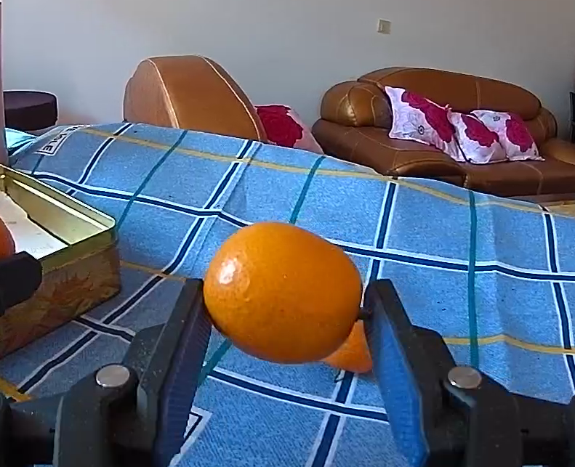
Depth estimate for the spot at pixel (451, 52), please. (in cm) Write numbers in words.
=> Two hundred ninety centimetres
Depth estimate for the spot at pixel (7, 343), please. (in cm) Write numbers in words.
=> Twenty-two centimetres
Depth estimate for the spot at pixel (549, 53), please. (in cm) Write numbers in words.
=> Three hundred twenty-four centimetres
